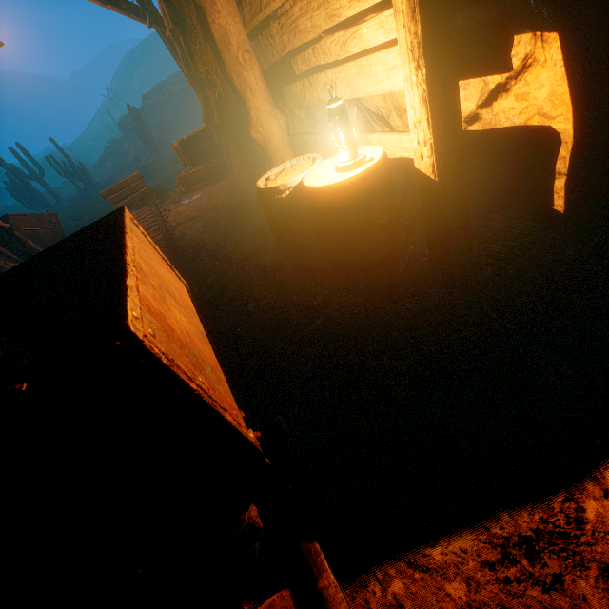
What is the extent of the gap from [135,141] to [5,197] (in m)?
26.3

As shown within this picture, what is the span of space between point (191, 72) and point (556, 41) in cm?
609

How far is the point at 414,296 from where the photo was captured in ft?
8.35

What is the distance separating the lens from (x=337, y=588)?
1.27 m

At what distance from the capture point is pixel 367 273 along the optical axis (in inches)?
93.4

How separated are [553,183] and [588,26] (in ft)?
3.35

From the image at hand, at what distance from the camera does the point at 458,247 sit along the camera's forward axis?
2254 millimetres

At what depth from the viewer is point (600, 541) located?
113 cm

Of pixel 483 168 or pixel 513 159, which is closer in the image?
pixel 513 159

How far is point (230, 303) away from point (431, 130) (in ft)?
7.77

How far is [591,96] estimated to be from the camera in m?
1.67

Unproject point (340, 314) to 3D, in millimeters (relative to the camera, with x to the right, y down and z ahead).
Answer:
(319, 89, 2721)

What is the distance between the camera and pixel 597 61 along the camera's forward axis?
153cm

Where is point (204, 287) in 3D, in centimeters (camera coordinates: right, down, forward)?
(-123, -20, 374)

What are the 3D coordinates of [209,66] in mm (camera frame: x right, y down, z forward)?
(-1097, -2763, 3529)

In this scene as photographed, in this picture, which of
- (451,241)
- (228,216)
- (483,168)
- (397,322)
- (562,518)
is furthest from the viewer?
(228,216)

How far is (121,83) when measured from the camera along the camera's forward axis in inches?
3145

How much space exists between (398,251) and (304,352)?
43.0 inches

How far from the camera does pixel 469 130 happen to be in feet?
8.43

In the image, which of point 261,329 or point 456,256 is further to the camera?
point 261,329

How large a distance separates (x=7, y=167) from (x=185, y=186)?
2229cm

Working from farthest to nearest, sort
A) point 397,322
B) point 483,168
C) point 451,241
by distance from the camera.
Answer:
point 483,168 > point 397,322 > point 451,241

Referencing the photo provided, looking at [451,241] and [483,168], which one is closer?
[451,241]
